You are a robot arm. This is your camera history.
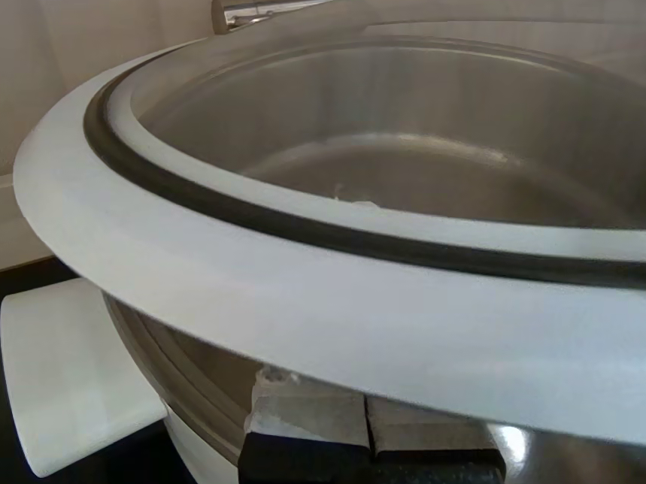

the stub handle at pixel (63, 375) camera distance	0.17 m
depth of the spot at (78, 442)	0.17 m
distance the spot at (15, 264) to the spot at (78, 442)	0.23 m
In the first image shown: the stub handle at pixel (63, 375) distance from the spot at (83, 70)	0.28 m
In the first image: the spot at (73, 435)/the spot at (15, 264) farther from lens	The spot at (15, 264)
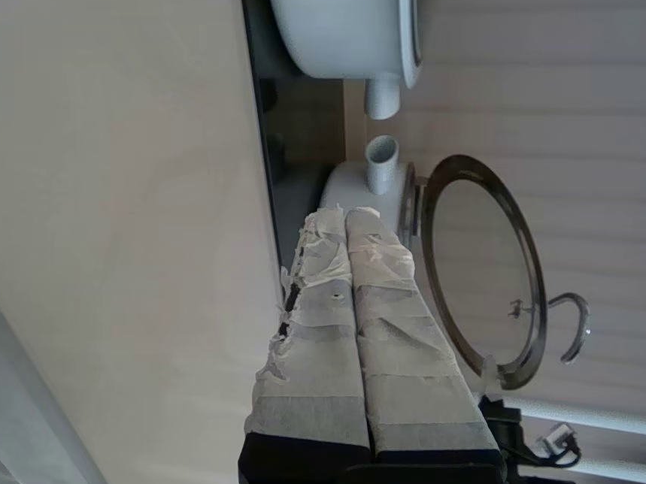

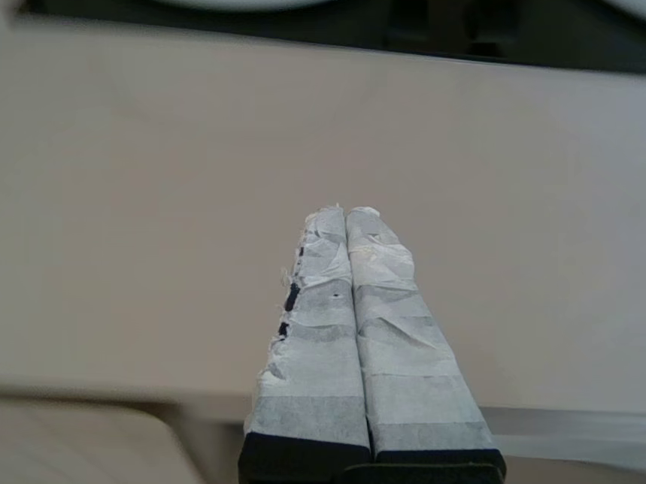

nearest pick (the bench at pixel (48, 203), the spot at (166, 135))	The bench at pixel (48, 203)
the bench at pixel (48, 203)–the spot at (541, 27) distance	0.43 m
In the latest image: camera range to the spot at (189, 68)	0.37 m
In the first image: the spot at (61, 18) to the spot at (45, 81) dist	0.05 m
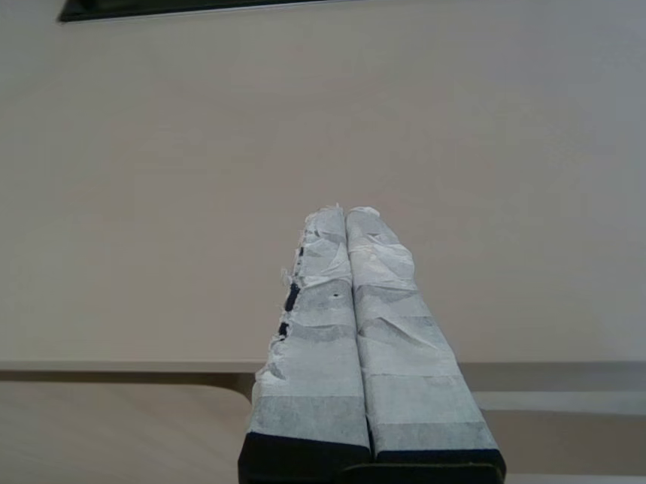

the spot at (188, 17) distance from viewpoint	0.39 m
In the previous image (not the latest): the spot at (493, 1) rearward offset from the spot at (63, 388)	0.26 m
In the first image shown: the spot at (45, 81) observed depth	0.36 m
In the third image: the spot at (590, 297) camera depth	0.28 m
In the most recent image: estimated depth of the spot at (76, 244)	0.27 m
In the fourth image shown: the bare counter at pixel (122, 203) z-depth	0.29 m
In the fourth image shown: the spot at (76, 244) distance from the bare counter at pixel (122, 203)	0.04 m
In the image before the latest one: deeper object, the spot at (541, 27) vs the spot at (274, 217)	The spot at (541, 27)
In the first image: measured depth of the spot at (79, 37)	0.35 m
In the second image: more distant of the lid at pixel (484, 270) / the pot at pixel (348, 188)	The lid
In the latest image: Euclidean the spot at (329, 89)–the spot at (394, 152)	0.07 m
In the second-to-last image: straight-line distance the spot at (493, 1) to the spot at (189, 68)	0.30 m
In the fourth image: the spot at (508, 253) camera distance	0.25 m
